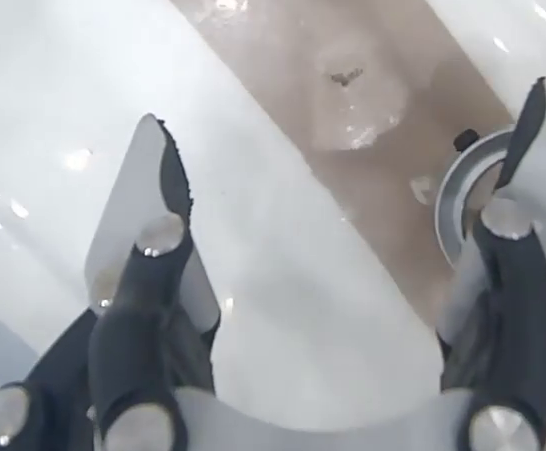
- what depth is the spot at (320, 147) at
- About 143 millimeters.
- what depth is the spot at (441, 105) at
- About 132 millimeters.
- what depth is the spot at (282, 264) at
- About 159 millimeters.
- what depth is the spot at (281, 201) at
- About 151 millimeters.
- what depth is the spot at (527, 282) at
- About 75 millimeters.
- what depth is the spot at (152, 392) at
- About 71 millimeters.
